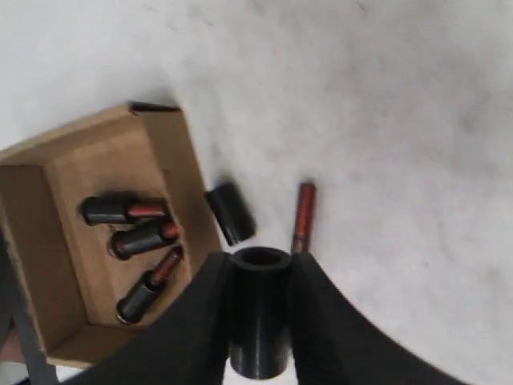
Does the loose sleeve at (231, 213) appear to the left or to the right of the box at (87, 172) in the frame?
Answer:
Right
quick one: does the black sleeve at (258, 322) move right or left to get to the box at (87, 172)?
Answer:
Left
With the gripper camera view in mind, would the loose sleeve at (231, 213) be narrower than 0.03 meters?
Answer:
Yes
